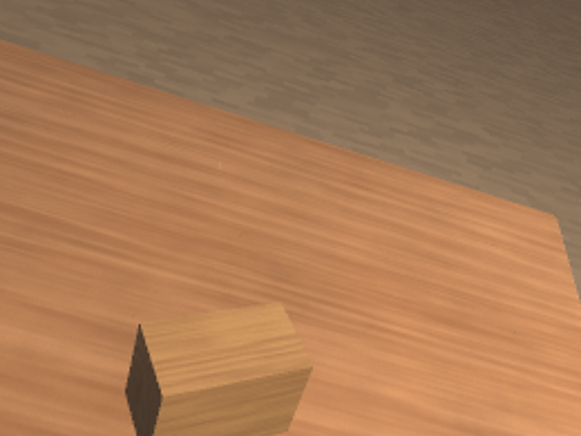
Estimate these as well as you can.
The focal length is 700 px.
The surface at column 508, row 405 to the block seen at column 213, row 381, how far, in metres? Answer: Just about 0.136 metres.
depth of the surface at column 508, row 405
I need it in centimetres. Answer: Depth: 29.3 centimetres.
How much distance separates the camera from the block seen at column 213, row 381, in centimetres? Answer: Depth: 22.6 centimetres.
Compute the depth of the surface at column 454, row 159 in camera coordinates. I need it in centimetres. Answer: Somewhere near 175.6 centimetres.
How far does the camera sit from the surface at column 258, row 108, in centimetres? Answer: Around 170.5 centimetres.
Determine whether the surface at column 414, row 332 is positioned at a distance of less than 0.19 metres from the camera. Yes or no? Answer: No
